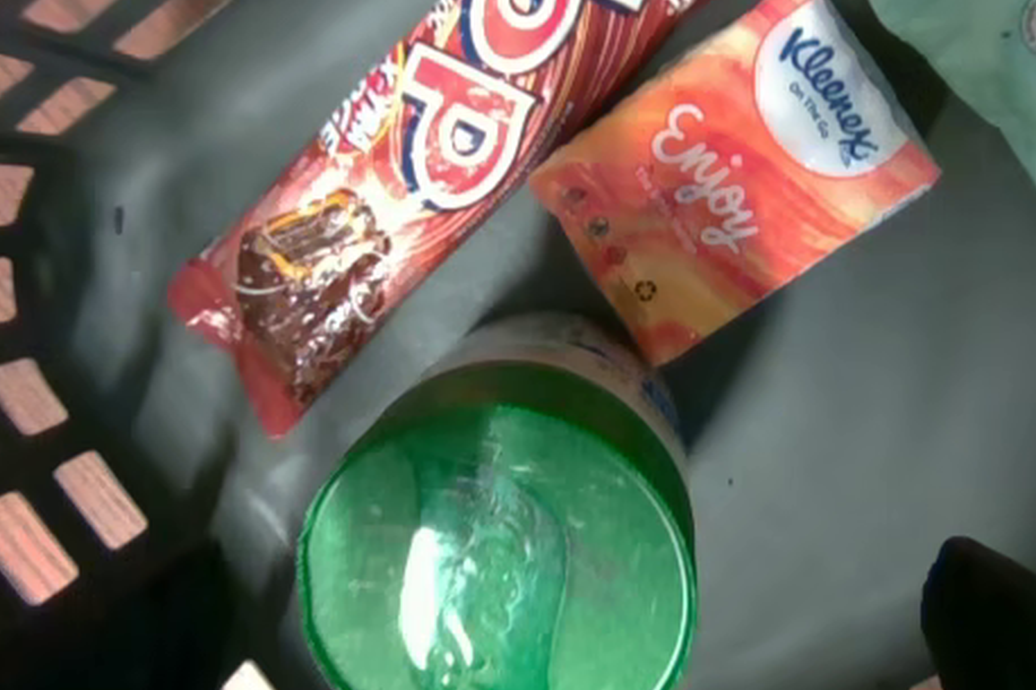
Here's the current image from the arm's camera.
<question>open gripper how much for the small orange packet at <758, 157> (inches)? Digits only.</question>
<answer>2</answer>
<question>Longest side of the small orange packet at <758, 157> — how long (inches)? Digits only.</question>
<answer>3</answer>
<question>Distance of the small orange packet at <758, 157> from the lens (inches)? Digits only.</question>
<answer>6</answer>
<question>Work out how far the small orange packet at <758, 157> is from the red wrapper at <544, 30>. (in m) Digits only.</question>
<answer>0.05</answer>
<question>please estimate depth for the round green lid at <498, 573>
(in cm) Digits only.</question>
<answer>11</answer>
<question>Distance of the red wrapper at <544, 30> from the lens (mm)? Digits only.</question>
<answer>160</answer>
